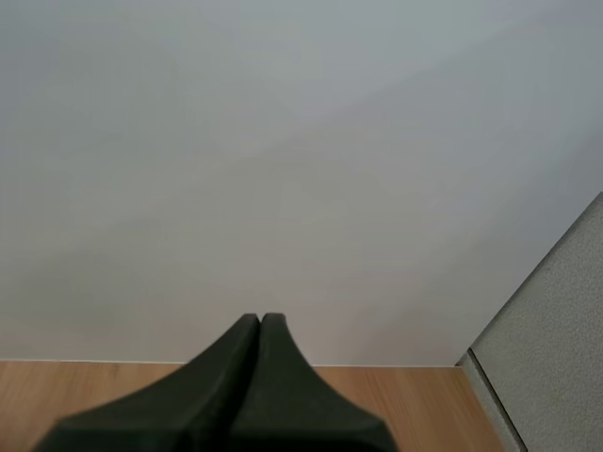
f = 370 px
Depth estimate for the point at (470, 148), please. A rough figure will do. approximately 34 centimetres
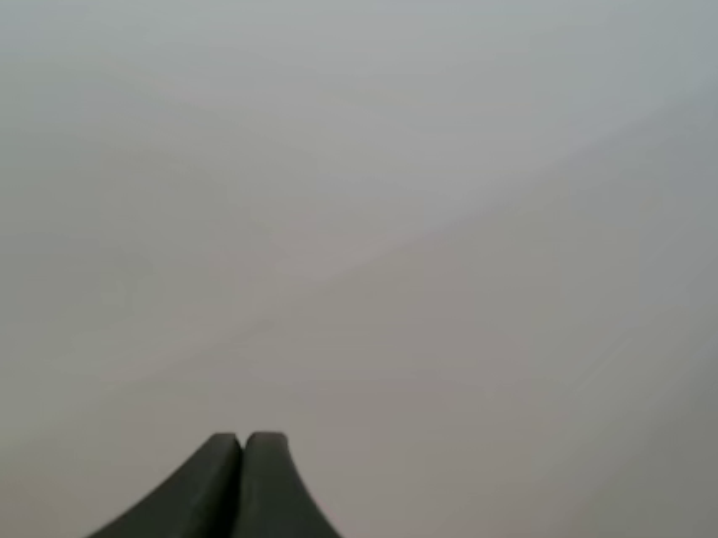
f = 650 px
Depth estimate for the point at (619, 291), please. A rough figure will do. approximately 42 centimetres
